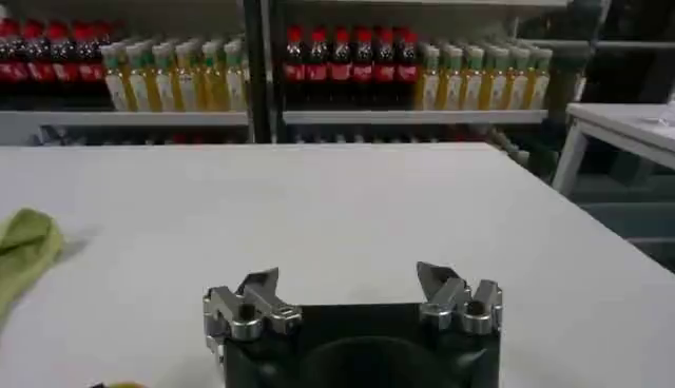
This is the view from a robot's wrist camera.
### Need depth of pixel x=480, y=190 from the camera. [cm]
It's roughly 50.6 centimeters from the lens.

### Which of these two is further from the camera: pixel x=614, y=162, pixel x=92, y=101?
The more distant is pixel x=614, y=162.

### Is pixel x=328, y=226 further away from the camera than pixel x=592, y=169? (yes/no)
no

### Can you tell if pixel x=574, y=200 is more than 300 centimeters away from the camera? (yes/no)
no

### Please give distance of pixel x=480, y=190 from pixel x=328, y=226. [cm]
About 24.1 centimeters, straight-line.

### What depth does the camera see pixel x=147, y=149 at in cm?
I'd say 62.1 centimeters.

